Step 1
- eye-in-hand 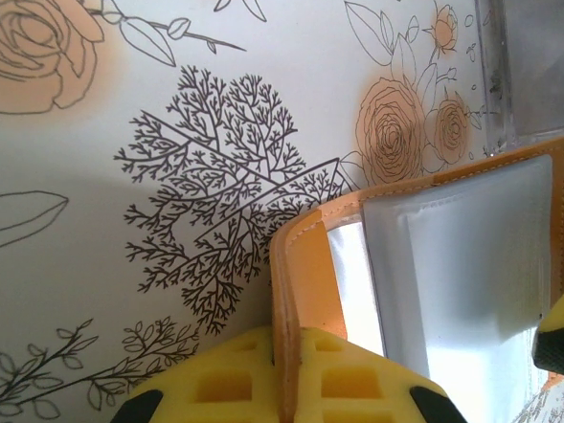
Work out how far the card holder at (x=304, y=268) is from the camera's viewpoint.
The card holder at (x=304, y=268) has a depth from the camera of 9.7 cm.
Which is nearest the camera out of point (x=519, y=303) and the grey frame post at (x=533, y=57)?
Of point (x=519, y=303) and the grey frame post at (x=533, y=57), the one in front from the camera's view is point (x=519, y=303).
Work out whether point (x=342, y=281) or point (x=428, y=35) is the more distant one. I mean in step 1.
Checking point (x=342, y=281) against point (x=428, y=35), the farther from the camera turns out to be point (x=428, y=35).
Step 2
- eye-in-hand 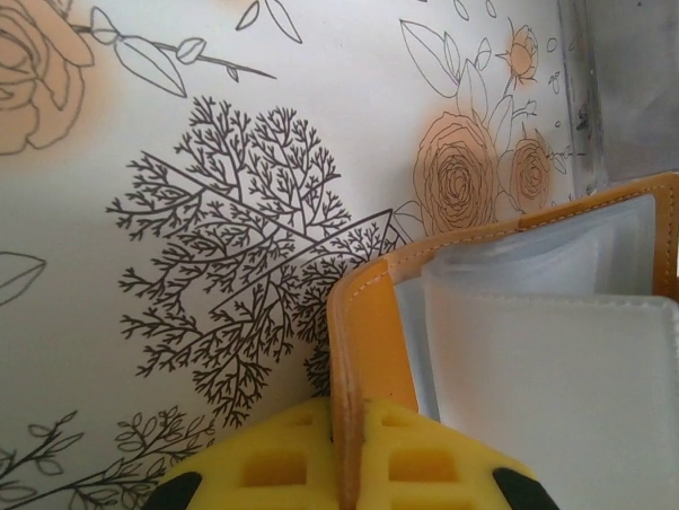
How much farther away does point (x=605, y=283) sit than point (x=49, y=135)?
Along the viewing axis, point (x=605, y=283) lies beyond point (x=49, y=135) by 5.7 cm.
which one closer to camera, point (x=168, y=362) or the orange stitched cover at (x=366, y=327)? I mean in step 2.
For point (x=168, y=362) versus the orange stitched cover at (x=366, y=327), closer to the camera is point (x=168, y=362).
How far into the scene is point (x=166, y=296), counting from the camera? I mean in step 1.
The depth of point (x=166, y=296) is 7.8 cm.
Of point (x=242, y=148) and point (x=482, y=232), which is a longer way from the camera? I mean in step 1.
Between point (x=242, y=148) and point (x=482, y=232), the greater distance from the camera belongs to point (x=482, y=232).
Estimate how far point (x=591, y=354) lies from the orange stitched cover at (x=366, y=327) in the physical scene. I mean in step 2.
The distance of the orange stitched cover at (x=366, y=327) from point (x=591, y=354) is about 4.2 cm.
